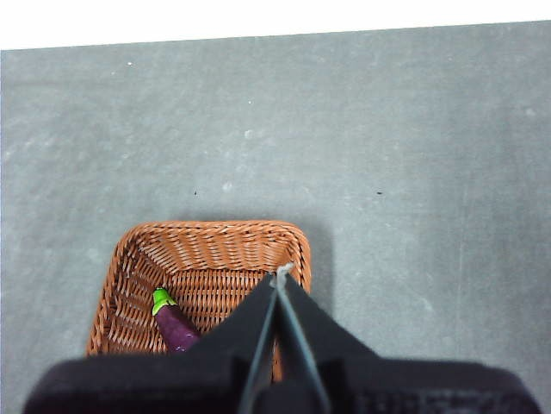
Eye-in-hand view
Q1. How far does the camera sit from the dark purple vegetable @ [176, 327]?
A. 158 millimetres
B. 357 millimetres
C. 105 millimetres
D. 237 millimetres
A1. B

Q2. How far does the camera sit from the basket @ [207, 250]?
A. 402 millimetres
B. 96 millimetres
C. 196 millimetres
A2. A

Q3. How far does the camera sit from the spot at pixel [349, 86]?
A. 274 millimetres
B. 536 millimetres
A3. B

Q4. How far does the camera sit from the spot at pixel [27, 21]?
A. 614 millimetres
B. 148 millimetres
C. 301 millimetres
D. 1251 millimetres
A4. A

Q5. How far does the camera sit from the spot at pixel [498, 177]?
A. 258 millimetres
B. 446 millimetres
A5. B

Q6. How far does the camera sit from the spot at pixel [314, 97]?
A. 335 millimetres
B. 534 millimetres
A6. B

